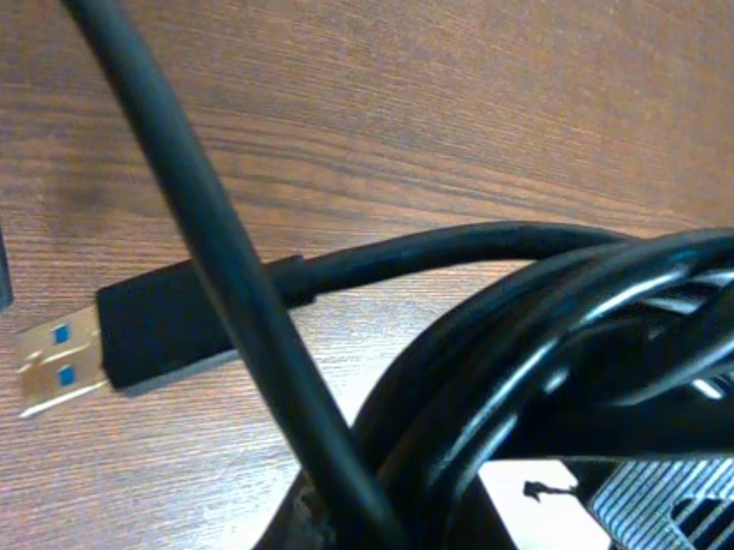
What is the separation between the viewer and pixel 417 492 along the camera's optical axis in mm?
72

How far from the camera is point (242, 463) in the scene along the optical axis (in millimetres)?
253

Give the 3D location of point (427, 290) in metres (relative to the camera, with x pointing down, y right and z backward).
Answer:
(0.008, 0.033, -0.300)

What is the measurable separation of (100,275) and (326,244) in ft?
0.316

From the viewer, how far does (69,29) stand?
0.199 meters

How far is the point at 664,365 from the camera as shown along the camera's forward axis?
0.235ft

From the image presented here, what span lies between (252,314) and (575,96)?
1.127 ft

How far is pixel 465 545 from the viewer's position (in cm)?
6.1

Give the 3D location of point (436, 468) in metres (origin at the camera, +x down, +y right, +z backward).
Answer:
(0.025, 0.009, -0.073)

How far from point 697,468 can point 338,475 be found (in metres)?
0.059

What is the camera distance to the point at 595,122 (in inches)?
14.33

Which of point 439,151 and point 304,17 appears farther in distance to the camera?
point 439,151

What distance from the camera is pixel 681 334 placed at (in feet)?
0.237

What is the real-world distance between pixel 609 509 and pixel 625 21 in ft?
1.240

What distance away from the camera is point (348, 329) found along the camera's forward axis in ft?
0.904

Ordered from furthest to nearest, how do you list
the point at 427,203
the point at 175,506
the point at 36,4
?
1. the point at 427,203
2. the point at 175,506
3. the point at 36,4

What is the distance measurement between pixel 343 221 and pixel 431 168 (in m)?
0.060

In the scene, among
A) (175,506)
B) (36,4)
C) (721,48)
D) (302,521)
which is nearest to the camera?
(302,521)

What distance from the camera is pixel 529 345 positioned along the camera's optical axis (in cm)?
7.5

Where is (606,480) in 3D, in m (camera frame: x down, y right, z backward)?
(0.034, 0.039, -0.089)

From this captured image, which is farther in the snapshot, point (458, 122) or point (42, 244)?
point (458, 122)

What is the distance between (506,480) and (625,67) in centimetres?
29.2

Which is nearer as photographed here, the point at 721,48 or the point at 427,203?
the point at 427,203
